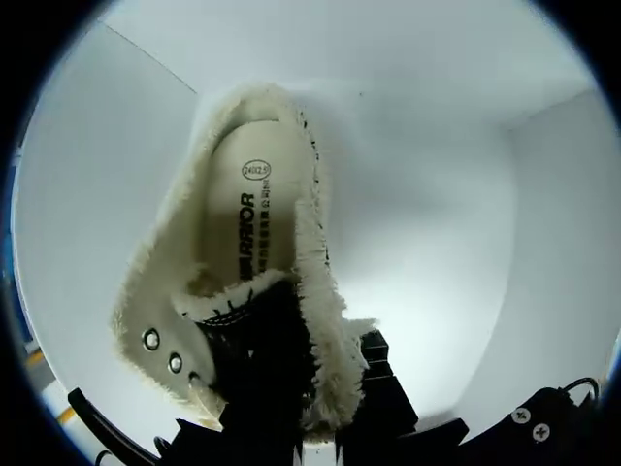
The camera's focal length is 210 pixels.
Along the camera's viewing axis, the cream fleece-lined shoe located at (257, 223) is 10 centimetres out.
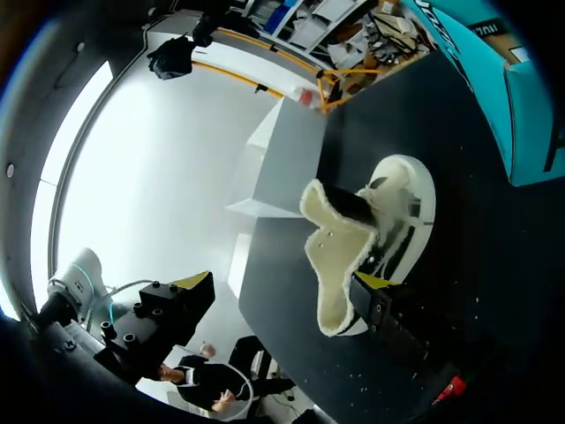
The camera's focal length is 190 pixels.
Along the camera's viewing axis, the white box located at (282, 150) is 42 centimetres out.
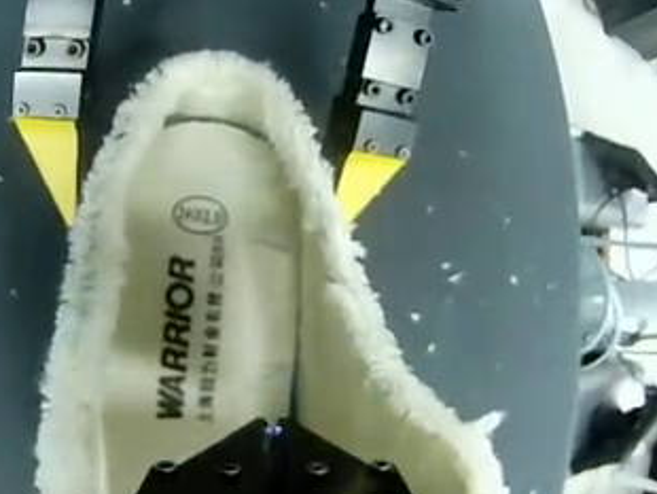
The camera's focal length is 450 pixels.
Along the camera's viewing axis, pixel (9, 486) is 12 centimetres out.
